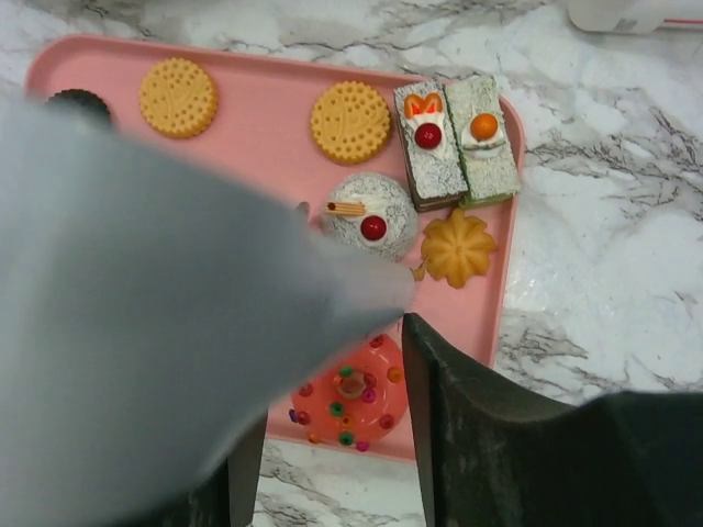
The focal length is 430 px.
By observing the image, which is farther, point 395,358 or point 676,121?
point 676,121

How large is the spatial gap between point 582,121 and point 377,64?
0.429ft

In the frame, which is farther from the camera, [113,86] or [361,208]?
[113,86]

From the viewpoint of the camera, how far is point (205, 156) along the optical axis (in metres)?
0.267

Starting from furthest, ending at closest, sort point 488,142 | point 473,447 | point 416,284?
1. point 416,284
2. point 488,142
3. point 473,447

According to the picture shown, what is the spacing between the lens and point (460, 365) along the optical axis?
98mm

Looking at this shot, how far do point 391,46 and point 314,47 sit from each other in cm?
4.9

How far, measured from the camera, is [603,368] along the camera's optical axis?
250 millimetres

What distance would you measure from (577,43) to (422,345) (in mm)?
248

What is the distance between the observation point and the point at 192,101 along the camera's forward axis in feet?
0.849

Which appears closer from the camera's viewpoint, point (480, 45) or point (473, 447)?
point (473, 447)

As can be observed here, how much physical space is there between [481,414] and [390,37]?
10.31 inches

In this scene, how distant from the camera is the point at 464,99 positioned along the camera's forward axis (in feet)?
0.736

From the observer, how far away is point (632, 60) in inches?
10.25

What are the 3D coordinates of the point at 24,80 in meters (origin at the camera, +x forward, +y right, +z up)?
(0.267, -0.208, 0.117)

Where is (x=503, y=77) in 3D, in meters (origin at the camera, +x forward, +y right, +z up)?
(0.264, 0.092, 0.117)

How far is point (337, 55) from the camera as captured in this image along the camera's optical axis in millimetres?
270

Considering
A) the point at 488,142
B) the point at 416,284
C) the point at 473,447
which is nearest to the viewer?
the point at 473,447

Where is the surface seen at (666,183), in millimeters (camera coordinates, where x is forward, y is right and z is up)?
(255, 187, 50)

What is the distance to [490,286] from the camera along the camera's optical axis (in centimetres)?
25.1

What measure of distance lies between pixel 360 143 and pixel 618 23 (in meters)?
0.163

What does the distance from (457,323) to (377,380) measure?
6.0 centimetres

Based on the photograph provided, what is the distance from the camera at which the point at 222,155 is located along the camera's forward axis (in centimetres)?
26.6
